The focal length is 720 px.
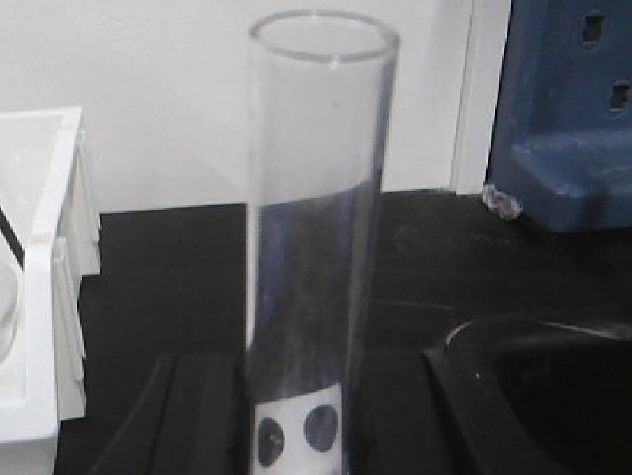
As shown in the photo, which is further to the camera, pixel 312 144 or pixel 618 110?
pixel 618 110

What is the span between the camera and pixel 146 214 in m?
0.569

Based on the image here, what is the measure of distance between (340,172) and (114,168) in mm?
497

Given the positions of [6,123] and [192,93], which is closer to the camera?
[6,123]

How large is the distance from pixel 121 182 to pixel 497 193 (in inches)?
11.82

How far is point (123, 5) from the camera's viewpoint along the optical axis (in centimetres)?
49.6

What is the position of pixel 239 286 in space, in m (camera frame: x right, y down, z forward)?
(-0.051, 0.033, 0.487)

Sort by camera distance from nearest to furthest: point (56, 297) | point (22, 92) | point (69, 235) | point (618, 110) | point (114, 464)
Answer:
point (114, 464) → point (56, 297) → point (69, 235) → point (22, 92) → point (618, 110)

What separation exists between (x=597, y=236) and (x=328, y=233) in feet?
1.634

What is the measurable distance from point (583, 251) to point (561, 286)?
0.050 metres

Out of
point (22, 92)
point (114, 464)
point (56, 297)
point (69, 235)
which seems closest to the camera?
point (114, 464)

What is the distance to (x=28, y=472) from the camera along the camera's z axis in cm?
33.7

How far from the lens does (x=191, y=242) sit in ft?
1.757

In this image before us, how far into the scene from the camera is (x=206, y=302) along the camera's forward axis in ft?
1.540

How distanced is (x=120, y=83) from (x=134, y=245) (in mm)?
120

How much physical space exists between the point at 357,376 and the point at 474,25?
495 mm

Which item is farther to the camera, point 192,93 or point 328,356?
point 192,93

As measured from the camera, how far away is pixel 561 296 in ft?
1.587

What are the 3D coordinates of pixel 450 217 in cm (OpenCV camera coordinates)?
(10.8, -1.6, 57.4)

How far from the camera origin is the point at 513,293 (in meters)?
0.487

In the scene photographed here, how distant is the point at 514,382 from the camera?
438mm

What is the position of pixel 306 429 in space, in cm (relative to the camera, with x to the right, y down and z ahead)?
(-0.1, 2.7, 10.1)

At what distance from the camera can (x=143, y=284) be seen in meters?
0.486
